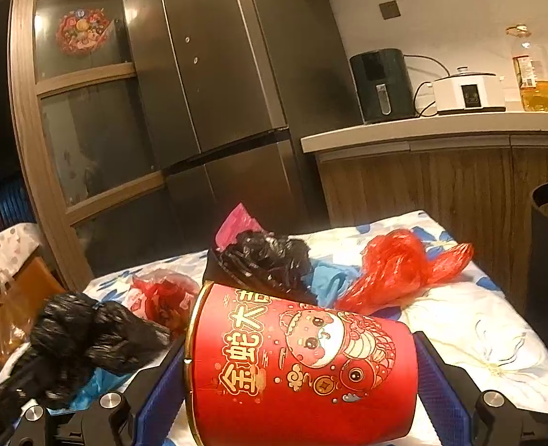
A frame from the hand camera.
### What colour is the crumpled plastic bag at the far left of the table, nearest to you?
Black.

### If you stretched a string from the spot at pixel x=378, y=415 straight to the spot at pixel x=78, y=115, how long would it be, in centimetres? A rough figure will do.
Around 148 cm.

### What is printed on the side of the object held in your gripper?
Gold Chinese characters and a cartoon snake.

### How far does the red cup @ x=303, y=371 sit from the spot at pixel x=240, y=58, in centimetres? A rough figure will do.
roughly 95 cm

### What's the camera's distance to the spot at pixel x=304, y=63, in centimetres? A rough figure will do.
About 100 cm from the camera.

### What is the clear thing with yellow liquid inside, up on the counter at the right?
It is a bottle, probably of cooking oil.

